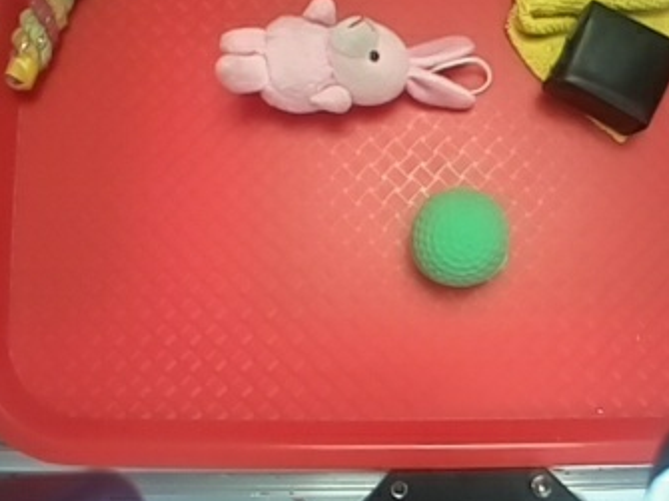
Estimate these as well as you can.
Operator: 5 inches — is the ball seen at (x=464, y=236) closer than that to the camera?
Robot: no
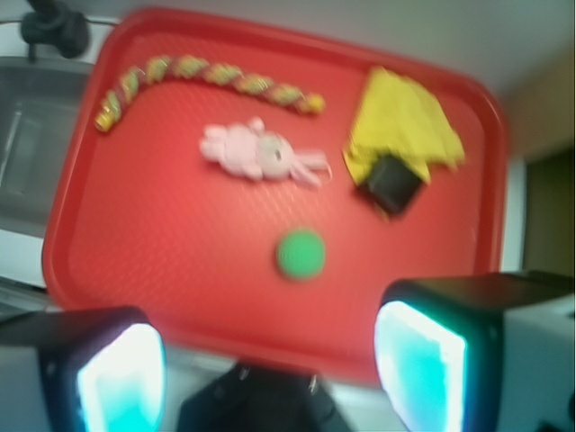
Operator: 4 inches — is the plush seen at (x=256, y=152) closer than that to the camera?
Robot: no
